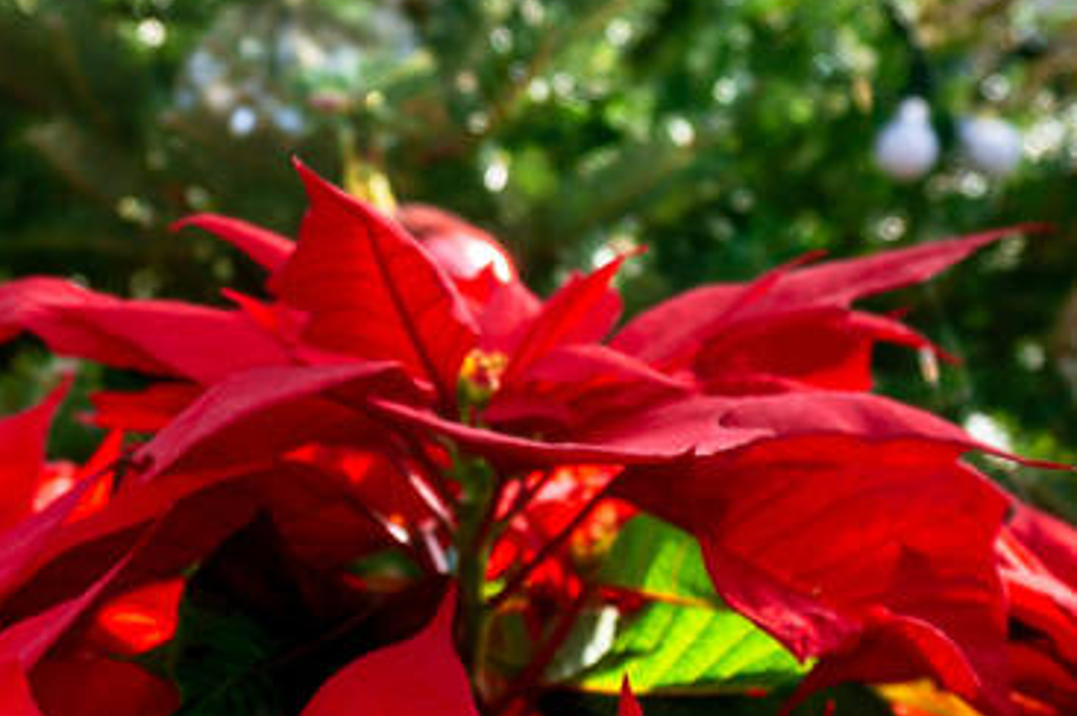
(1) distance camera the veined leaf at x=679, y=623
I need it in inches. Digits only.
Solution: 32.1
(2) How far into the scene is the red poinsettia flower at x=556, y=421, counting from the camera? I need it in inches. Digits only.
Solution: 29.4
